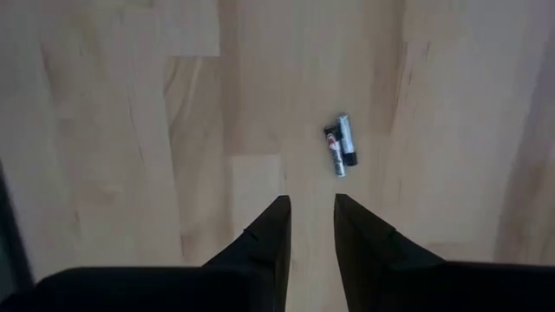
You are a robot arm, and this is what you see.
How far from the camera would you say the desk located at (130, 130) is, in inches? ~9 inches
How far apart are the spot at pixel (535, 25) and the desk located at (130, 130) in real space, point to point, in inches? ~13 inches
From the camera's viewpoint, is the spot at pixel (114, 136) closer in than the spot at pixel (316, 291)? yes
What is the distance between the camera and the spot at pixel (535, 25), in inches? ~8 inches
